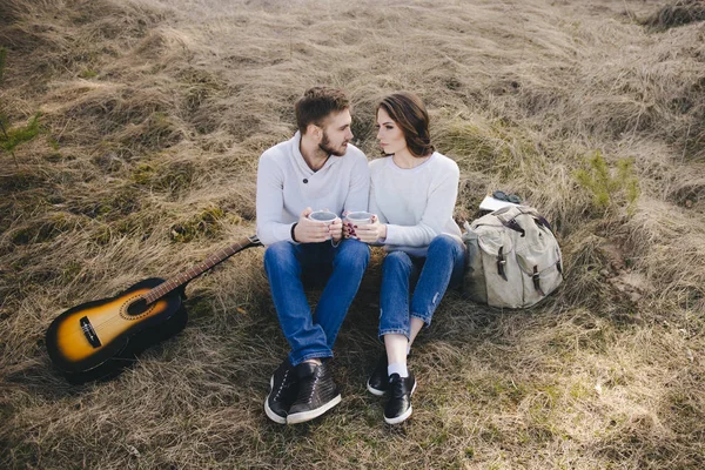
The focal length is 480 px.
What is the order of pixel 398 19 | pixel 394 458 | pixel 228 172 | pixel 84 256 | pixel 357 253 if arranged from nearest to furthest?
1. pixel 394 458
2. pixel 357 253
3. pixel 84 256
4. pixel 228 172
5. pixel 398 19

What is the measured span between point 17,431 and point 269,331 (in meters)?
1.27

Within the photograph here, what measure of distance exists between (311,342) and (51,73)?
17.3 ft

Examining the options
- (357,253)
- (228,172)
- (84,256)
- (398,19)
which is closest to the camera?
(357,253)

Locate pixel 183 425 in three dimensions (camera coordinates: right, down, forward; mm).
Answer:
(-795, 900, 2254)

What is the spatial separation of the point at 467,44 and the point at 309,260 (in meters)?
4.47

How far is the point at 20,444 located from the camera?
7.07ft

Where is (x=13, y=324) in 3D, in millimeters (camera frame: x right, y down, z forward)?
(-2004, 531, 2826)

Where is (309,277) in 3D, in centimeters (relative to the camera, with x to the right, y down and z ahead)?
(-26, 26, 289)

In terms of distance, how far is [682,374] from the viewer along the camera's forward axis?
7.90 ft

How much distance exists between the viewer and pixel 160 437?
7.19 feet

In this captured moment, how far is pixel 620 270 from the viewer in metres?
3.02

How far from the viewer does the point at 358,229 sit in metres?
2.50

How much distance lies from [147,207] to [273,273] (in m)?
1.88

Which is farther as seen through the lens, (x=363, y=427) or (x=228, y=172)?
(x=228, y=172)

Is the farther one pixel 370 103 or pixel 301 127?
pixel 370 103

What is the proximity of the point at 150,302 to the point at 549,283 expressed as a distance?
233 cm

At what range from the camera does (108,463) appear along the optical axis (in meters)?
2.08

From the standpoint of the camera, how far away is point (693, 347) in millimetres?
2539

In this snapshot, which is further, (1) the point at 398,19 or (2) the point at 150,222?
(1) the point at 398,19

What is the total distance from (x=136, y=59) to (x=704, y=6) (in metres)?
7.18

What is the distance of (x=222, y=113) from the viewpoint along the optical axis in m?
4.91

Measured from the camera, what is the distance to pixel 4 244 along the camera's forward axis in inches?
134
